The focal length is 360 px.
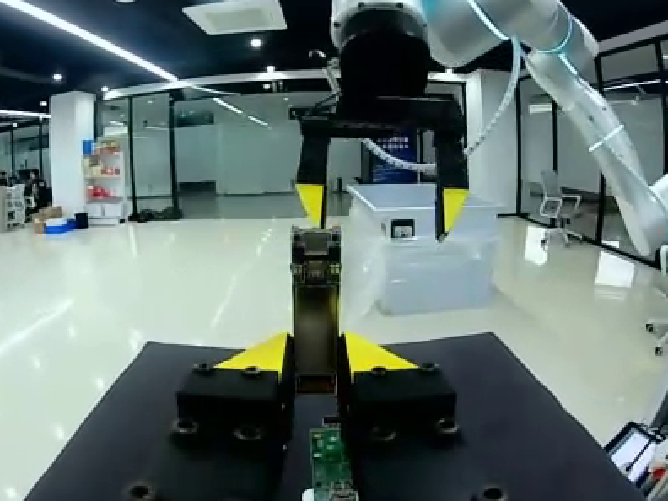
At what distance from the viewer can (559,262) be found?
3225mm

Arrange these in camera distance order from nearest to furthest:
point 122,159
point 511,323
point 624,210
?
1. point 624,210
2. point 511,323
3. point 122,159

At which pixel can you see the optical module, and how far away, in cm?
(316, 280), 10.5 cm

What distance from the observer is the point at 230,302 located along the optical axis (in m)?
2.664

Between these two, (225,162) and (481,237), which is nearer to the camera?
(481,237)

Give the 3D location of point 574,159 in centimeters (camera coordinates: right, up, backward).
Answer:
(350.9, 118.9, -417.4)

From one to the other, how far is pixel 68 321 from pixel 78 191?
3.699m

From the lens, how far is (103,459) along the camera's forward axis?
0.322m

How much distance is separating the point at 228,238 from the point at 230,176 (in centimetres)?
146.7

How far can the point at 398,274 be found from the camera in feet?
7.548

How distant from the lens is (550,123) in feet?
14.625

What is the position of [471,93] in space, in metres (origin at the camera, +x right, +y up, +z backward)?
(2.265, 2.478, -5.049)

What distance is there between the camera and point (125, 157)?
5135 millimetres

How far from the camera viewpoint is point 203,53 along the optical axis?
420.1 centimetres

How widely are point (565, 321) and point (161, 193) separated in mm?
5794

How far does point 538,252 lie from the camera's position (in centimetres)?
363.6

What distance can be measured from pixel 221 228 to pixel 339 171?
1.974 metres

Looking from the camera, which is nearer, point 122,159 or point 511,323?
point 511,323
